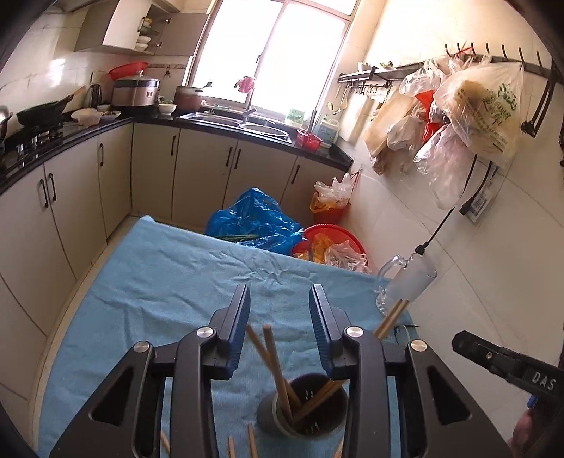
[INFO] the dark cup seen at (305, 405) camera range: 18.2 cm.
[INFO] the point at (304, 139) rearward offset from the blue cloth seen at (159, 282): 96.0 cm.
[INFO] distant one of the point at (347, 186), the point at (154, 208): The point at (154, 208).
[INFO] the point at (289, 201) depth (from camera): 142.0 cm.
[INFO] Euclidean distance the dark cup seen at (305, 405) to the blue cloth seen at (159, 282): 30.3 cm.
